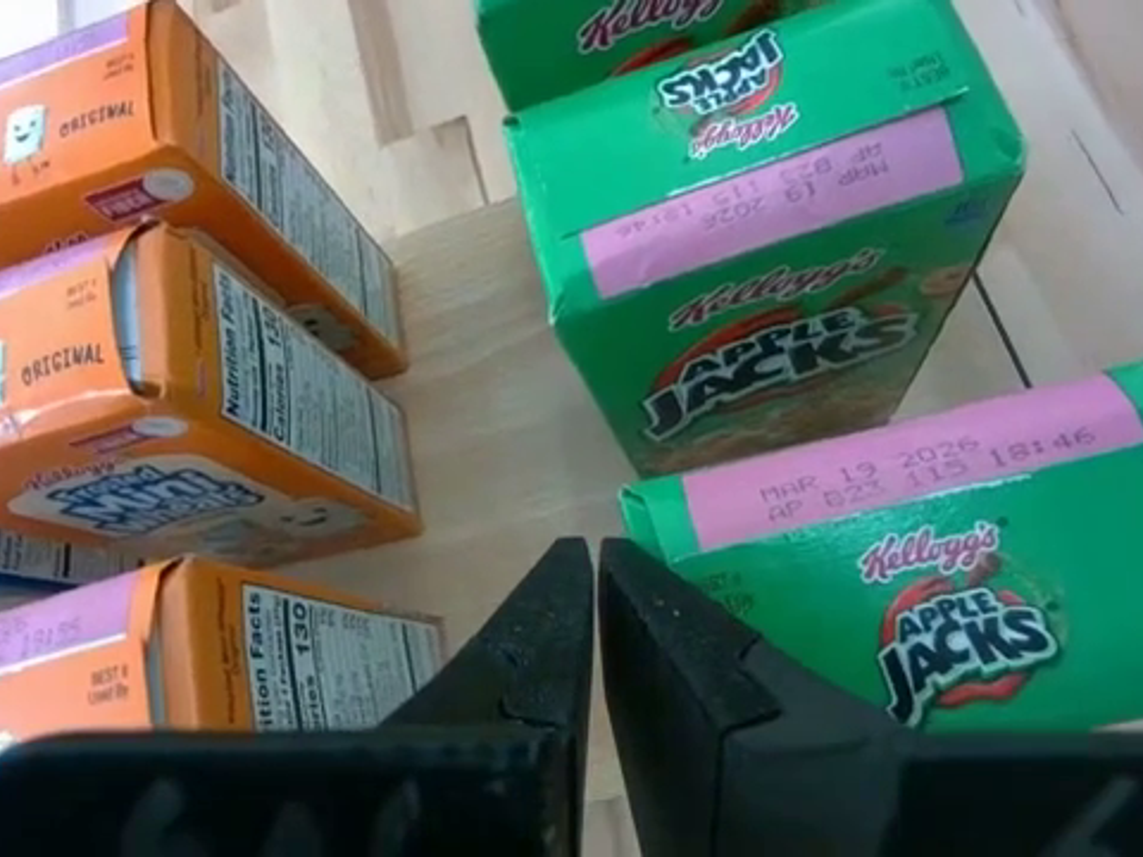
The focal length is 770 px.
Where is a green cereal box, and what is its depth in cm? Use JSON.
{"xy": [767, 186], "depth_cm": 11.3}
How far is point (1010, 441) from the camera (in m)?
0.096
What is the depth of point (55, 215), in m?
0.164
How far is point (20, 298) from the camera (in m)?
0.143
